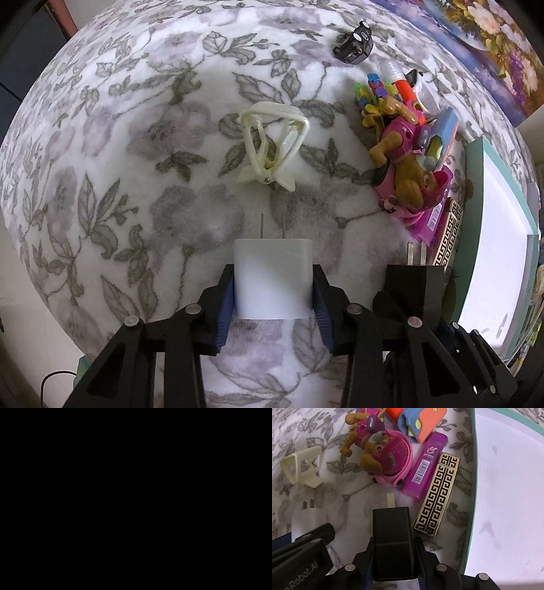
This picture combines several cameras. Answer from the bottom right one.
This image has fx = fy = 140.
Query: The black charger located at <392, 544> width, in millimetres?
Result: The black charger located at <392, 544>: about 28 millimetres.
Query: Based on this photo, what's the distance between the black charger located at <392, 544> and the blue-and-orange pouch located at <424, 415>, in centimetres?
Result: Close to 13.0 centimetres.
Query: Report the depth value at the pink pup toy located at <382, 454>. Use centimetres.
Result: That's 11.2 centimetres.
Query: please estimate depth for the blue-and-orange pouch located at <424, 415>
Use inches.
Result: Approximately 5.0 inches.
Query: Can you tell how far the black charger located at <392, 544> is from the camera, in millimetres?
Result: Estimated at 95 millimetres.
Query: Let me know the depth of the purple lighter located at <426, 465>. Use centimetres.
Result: It's roughly 13.0 centimetres from the lens.
